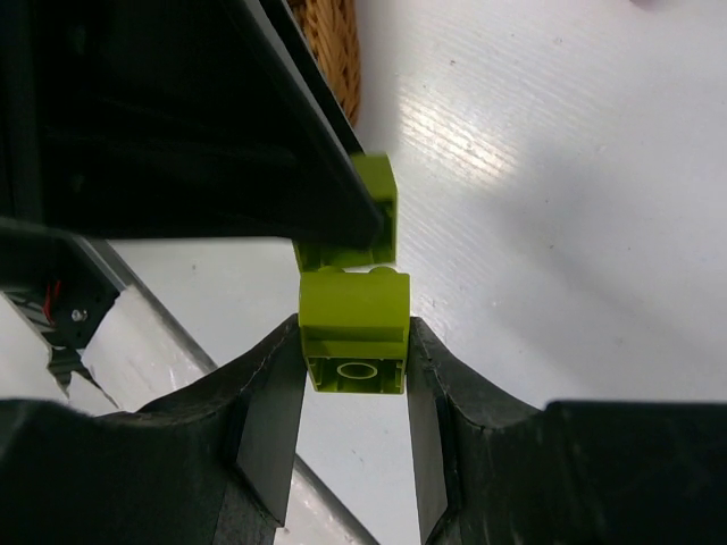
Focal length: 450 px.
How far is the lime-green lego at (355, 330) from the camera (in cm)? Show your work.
Real size ≈ 3.0 cm
Endpoints: (301, 330), (408, 330)
Size in pixels = 408 - 301 = 107 px
Distance = focal length · real size / size in pixels = 450 · 3.0 / 107 = 12.6 cm
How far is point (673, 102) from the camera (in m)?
0.237
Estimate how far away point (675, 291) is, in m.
0.232
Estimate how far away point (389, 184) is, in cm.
12.4
